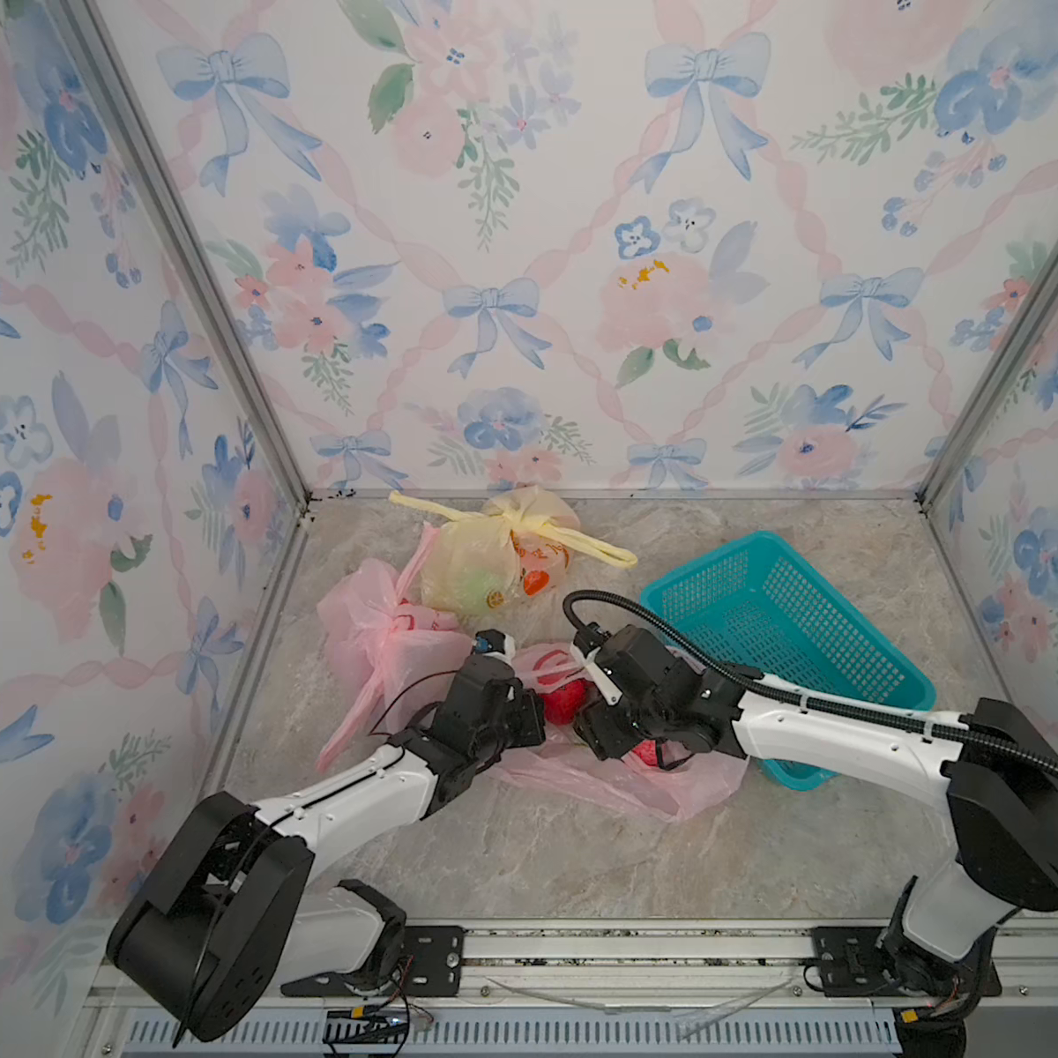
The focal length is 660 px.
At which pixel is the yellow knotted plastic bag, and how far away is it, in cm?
(518, 547), 104.4 cm
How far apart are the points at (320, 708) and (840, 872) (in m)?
0.74
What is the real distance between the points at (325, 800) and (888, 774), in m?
0.43
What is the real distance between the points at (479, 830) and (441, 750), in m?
0.24
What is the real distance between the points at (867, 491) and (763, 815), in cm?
69.7
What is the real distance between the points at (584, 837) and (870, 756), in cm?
45.6
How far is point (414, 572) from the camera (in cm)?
96.3
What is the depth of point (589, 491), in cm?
126.6
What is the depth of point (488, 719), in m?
0.71
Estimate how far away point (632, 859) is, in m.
0.83
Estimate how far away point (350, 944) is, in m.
0.63
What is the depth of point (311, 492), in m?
1.27
